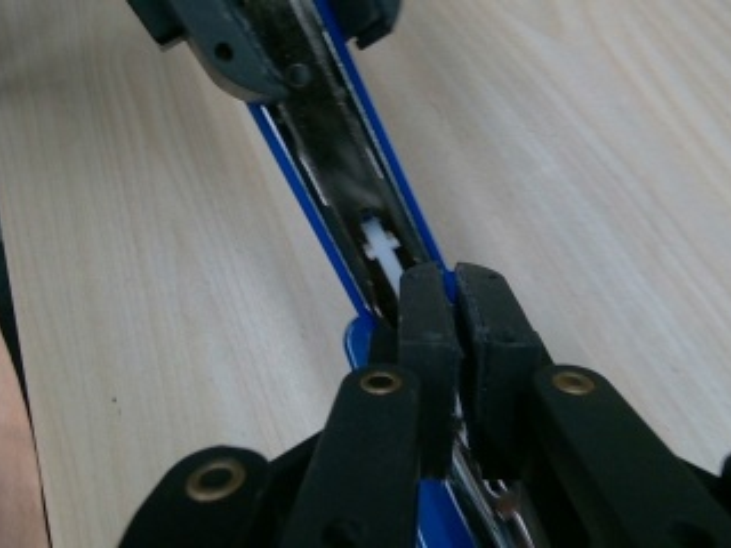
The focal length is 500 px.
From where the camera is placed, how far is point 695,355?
0.145m

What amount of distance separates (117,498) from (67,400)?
0.040 m

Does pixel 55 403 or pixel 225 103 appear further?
pixel 225 103

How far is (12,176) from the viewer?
8.69 inches

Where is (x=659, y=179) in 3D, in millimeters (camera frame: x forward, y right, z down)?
(166, 103, -33)

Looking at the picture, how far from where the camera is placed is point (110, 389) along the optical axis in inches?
7.01

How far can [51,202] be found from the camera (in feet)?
0.696

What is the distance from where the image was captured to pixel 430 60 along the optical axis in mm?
202

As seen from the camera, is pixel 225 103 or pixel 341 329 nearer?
pixel 341 329

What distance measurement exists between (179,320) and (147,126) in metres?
0.090

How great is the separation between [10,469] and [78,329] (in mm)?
51

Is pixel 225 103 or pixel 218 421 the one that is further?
pixel 225 103

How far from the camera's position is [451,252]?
0.563ft

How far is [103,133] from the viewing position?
22.0cm

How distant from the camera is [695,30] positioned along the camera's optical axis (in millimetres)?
184

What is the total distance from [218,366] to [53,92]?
0.157 meters

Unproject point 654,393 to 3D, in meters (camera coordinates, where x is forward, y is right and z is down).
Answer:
(0.144, 0.088, 0.036)
